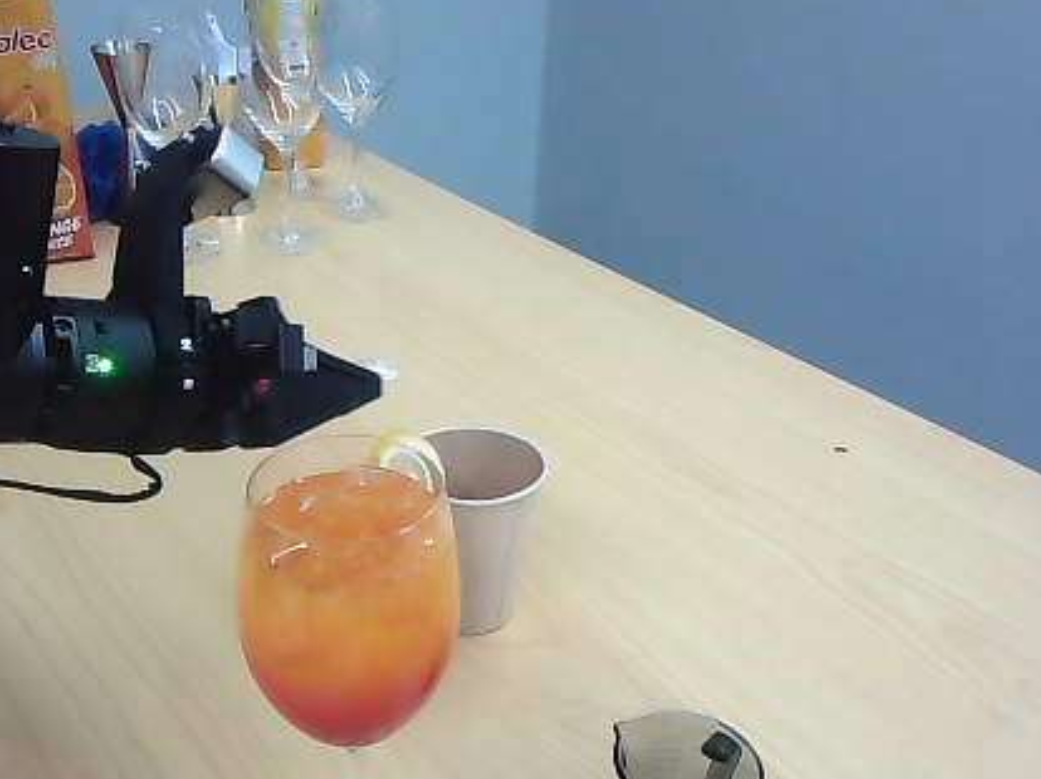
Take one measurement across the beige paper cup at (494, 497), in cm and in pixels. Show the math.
Actual size ~ 9.2 cm
Opposite edges: (482, 426), (513, 597)
Size in the image = sqrt((513 - 482)**2 + (597 - 426)**2) = 174 px
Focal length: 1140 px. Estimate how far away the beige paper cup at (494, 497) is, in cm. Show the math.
Depth = focal length * actual size / size in the image = 1140 * 9.2 / 174 = 60.3 cm
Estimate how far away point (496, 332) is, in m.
0.92
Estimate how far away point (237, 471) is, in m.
0.74
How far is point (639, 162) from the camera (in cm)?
222.3
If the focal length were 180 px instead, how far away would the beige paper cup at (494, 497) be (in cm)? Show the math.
Depth = focal length * actual size / size in the image = 180 * 9.2 / 174 = 9.5 cm
